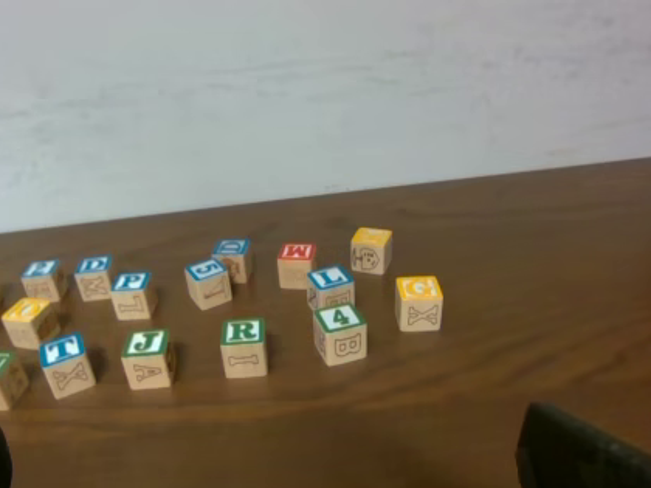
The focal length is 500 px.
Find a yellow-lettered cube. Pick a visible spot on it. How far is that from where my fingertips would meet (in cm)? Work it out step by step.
Where the fingertips would meet: at (251, 461), depth ≈ 9.5 cm
Yellow-lettered cube: at (31, 323), depth ≈ 39.7 cm
Ahead = object depth − fingertip depth = 39.7 − 9.5 = 30.2 cm
Right of the fingertips ≈ -17.4 cm
Down from the fingertips ≈ 0.2 cm
Straight-line distance = √(ahead² + right² + down²) = √(30.2² + (-17.4)² + 0.2²) = 34.9 cm
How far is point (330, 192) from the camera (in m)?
0.62
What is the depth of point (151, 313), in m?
0.43
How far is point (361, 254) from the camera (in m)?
0.45
